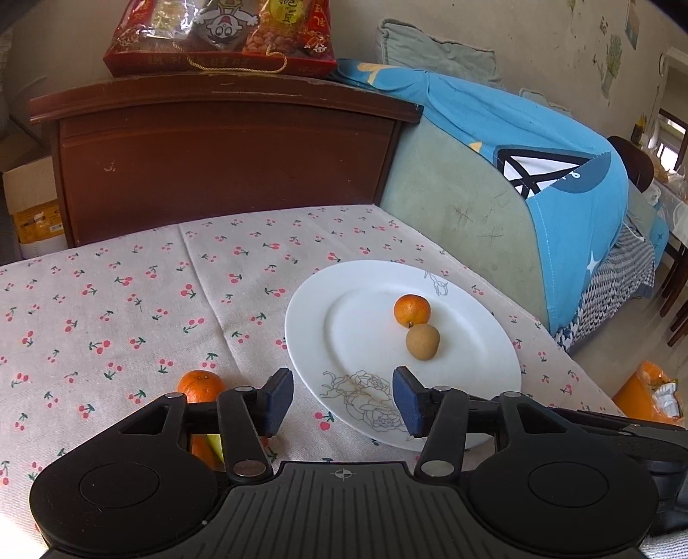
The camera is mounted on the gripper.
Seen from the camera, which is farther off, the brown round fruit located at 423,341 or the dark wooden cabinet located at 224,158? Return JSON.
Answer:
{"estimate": "dark wooden cabinet"}
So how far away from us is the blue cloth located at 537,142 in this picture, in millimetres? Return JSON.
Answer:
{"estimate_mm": 264}
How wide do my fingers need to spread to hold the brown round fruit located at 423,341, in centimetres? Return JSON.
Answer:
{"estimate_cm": 2.7}
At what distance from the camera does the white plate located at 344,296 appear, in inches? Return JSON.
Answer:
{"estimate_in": 11.1}
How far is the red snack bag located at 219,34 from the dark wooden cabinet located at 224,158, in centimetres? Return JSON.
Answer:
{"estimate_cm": 25.7}
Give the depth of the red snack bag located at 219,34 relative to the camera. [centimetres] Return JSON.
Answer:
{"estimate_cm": 34.2}
